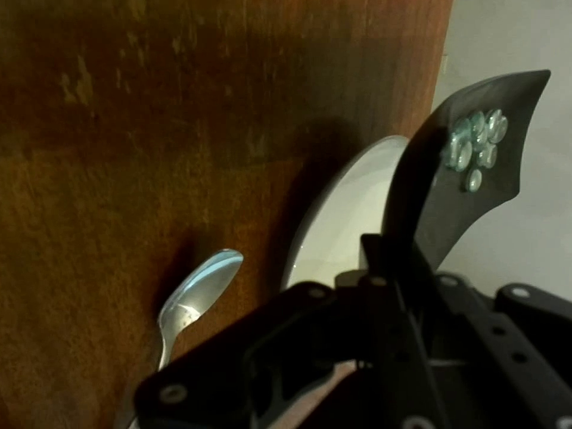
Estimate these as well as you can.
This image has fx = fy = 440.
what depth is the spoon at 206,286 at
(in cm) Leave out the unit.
25.0
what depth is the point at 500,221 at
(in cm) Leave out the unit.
190.9
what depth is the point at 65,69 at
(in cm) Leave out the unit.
16.2
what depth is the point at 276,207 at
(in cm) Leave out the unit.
30.3
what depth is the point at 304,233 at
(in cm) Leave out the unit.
29.0
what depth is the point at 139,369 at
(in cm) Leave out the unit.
25.6
